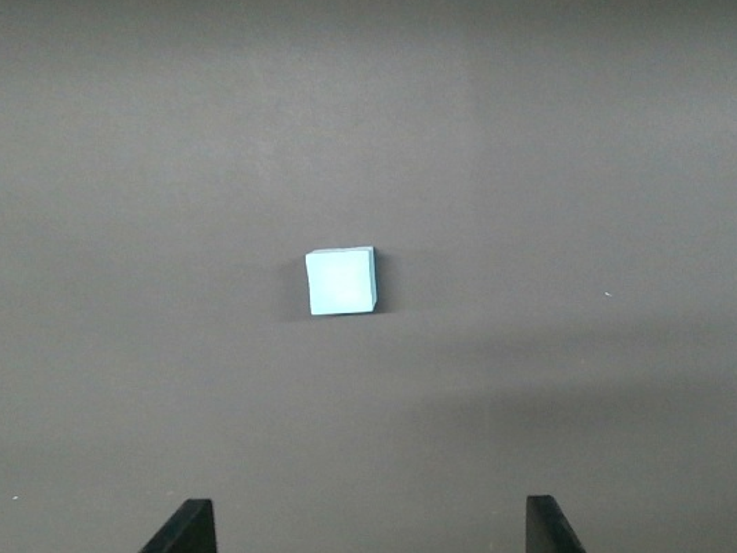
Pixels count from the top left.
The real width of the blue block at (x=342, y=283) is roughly 0.06m.
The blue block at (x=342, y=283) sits 0.51m from the camera.
